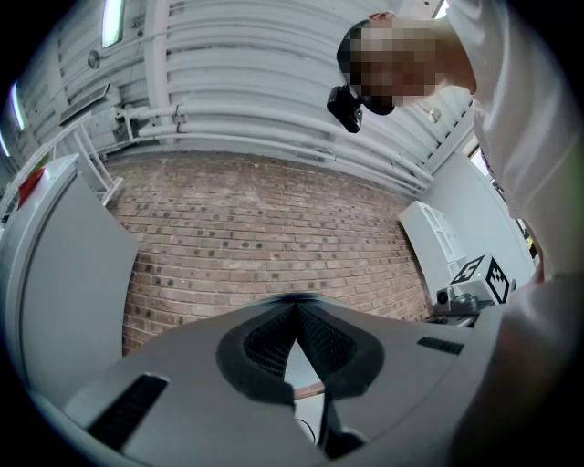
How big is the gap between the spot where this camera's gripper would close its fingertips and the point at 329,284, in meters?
0.731

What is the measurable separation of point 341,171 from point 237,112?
48.98 inches

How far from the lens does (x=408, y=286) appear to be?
90.4cm

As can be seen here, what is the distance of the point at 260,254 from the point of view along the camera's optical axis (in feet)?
2.452

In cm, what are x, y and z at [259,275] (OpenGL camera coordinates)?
(-17.3, -22.3, -69.1)

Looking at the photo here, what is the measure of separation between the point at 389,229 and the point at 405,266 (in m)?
0.391

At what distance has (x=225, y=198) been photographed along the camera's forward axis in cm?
88.0

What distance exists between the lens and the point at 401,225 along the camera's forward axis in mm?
1315

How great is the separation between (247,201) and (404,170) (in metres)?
2.074

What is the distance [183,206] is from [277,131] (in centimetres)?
96.6

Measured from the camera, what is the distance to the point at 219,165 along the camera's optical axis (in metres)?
1.038

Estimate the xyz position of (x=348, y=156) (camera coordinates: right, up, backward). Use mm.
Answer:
(595, 819, -1312)

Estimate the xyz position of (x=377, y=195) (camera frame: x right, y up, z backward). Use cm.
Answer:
(101.7, 44.3, -147.6)

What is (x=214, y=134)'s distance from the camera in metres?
0.948

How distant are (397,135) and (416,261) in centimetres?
166.5

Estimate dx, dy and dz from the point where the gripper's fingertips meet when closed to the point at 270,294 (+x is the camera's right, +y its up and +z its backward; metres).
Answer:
(-0.120, -0.259, -0.546)

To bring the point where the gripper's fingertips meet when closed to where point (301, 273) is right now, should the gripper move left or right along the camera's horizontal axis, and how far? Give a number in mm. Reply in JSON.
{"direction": "right", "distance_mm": 42}

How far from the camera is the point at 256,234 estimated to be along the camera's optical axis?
804 mm

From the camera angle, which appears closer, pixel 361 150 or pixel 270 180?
pixel 270 180

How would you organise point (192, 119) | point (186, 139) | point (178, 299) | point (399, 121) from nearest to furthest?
point (178, 299), point (192, 119), point (186, 139), point (399, 121)

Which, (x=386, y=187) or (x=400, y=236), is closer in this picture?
(x=400, y=236)

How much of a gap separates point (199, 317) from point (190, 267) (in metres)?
0.254

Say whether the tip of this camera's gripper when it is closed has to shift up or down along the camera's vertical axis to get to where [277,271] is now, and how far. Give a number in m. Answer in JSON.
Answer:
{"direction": "down", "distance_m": 0.158}

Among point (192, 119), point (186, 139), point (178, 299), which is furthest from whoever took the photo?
point (186, 139)

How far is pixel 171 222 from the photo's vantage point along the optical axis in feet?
2.239

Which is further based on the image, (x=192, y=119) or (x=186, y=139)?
(x=186, y=139)

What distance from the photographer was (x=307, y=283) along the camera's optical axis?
734mm
